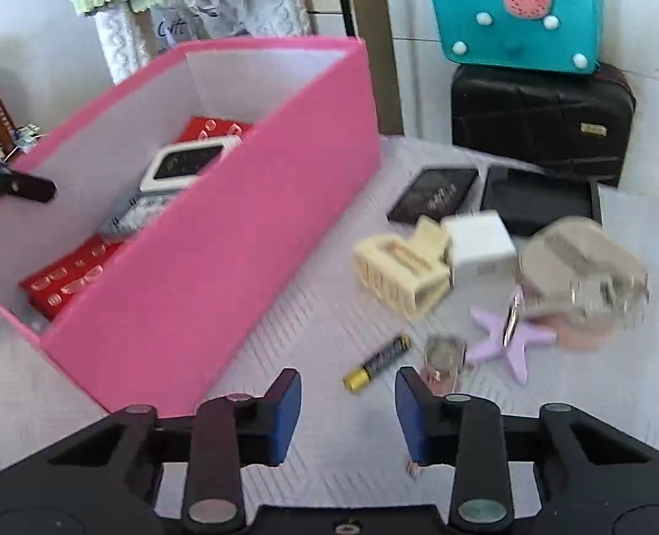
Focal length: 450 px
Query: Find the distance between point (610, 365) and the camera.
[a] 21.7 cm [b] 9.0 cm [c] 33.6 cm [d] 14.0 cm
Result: [a] 21.7 cm
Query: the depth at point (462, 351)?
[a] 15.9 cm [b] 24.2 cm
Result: [b] 24.2 cm
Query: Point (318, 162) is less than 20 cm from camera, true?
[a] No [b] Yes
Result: [a] No
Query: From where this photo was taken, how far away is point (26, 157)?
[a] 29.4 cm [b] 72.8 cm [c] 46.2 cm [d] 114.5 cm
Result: [a] 29.4 cm
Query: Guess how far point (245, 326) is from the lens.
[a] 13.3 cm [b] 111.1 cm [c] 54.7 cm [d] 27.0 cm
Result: [d] 27.0 cm
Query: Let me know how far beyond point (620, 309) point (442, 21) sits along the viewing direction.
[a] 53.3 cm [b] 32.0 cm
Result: [a] 53.3 cm
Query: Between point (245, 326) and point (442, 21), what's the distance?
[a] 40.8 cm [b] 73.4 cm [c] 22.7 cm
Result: [b] 73.4 cm
